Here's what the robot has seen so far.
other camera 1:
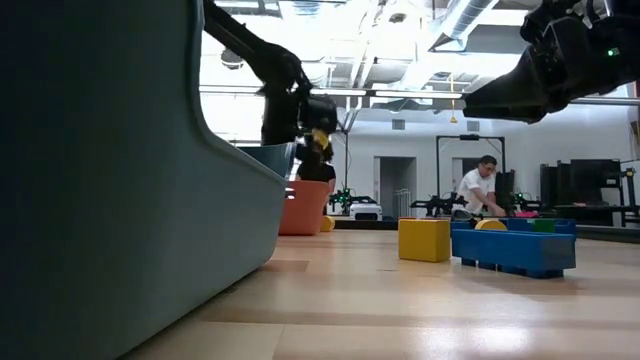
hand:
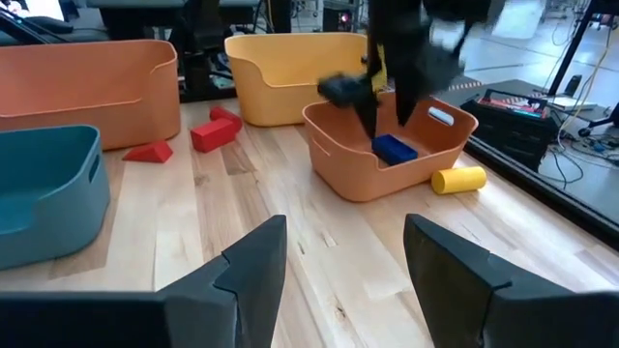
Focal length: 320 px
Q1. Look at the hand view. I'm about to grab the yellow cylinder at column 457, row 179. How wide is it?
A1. Approx. 0.030 m

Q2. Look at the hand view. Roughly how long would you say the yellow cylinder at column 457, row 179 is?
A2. Approx. 0.071 m

